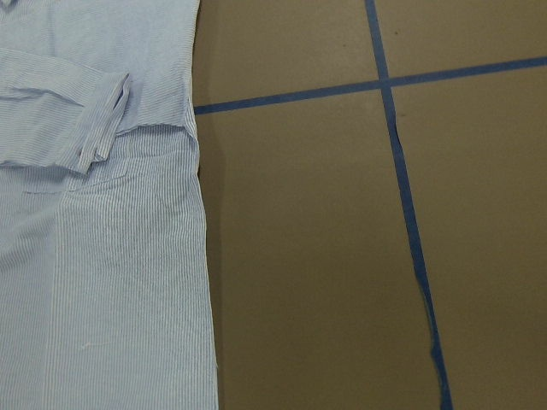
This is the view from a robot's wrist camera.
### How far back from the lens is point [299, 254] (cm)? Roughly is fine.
Point [299, 254] is at a depth of 36 cm.

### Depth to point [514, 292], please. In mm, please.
Point [514, 292] sits 326 mm from the camera.

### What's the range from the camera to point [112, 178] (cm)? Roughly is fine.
Point [112, 178] sits 39 cm from the camera.

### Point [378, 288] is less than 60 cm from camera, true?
Yes.

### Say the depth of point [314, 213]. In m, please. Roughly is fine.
Point [314, 213] sits 0.37 m from the camera.

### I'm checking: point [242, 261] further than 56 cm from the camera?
No.

